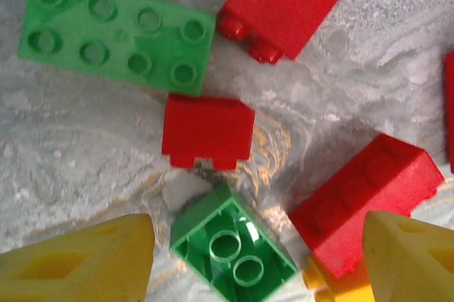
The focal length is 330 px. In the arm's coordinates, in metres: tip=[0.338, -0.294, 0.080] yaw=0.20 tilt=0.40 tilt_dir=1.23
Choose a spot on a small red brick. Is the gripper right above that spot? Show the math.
Small red brick: at (207, 130)
Going straight down, the gripper lands at: (228, 170)
Gap right in the image ≈ -0.012 m
Gap up in the image ≈ 0.024 m
Image right, in the arm's axes = (cos(yaw), sin(yaw)) = (cos(0.20), sin(0.20)) = (0.980, 0.199)
Image up, in the arm's axes = (-sin(yaw), cos(yaw)) = (-0.199, 0.980)
Move = gap right · image right + gap up · image up = -0.012 · (0.980, 0.199) + 0.024 · (-0.199, 0.980) = (-0.017, 0.021) m
Goal = tip + move = (0.338, -0.294) + (-0.017, 0.021) = (0.321, -0.273) m
Distance to move = √((-0.017)² + 0.021²) = 0.027 m
Lined up (within 0.02 m)? 0.027 ≥ 0.02, so no
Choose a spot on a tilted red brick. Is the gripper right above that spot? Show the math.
Tilted red brick: at (362, 200)
Going straight down, the gripper lands at: (228, 170)
Gap right in the image ≈ 0.052 m
Gap up in the image ≈ -0.009 m
Image right, in the arm's axes = (cos(yaw), sin(yaw)) = (cos(0.20), sin(0.20)) = (0.980, 0.199)
Image up, in the arm's axes = (-sin(yaw), cos(yaw)) = (-0.199, 0.980)
Move = gap right · image right + gap up · image up = 0.052 · (0.980, 0.199) + (-0.009) · (-0.199, 0.980) = (0.053, 0.002) m
Goal = tip + move = (0.338, -0.294) + (0.053, 0.002) = (0.391, -0.292) m
Distance to move = √(0.053² + 0.002²) = 0.053 m
Lined up (within 0.02 m)? 0.053 ≥ 0.02, so no
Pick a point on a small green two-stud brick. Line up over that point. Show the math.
Small green two-stud brick: at (230, 254)
Going straight down, the gripper lands at: (228, 170)
Gap right in the image ≈ -0.002 m
Gap up in the image ≈ -0.030 m
Image right, in the arm's axes = (cos(yaw), sin(yaw)) = (cos(0.20), sin(0.20)) = (0.980, 0.199)
Image up, in the arm's axes = (-sin(yaw), cos(yaw)) = (-0.199, 0.980)
Move = gap right · image right + gap up · image up = -0.002 · (0.980, 0.199) + (-0.030) · (-0.199, 0.980) = (0.004, -0.030) m
Goal = tip + move = (0.338, -0.294) + (0.004, -0.030) = (0.342, -0.324) m
Distance to move = √(0.004² + (-0.030)²) = 0.030 m
Lined up already (within 0.02 m)? 0.030 ≥ 0.02, so no
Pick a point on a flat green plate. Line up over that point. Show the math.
Flat green plate: at (117, 31)
Going straight down, the gripper lands at: (228, 170)
Gap right in the image ≈ -0.042 m
Gap up in the image ≈ 0.059 m
Image right, in the arm's axes = (cos(yaw), sin(yaw)) = (cos(0.20), sin(0.20)) = (0.980, 0.199)
Image up, in the arm's axes = (-sin(yaw), cos(yaw)) = (-0.199, 0.980)
Move = gap right · image right + gap up · image up = -0.042 · (0.980, 0.199) + 0.059 · (-0.199, 0.980) = (-0.053, 0.049) m
Goal = tip + move = (0.338, -0.294) + (-0.053, 0.049) = (0.285, -0.245) m
Distance to move = √((-0.053)² + 0.049²) = 0.072 m
Lined up already (within 0.02 m)? 0.072 ≥ 0.02, so no
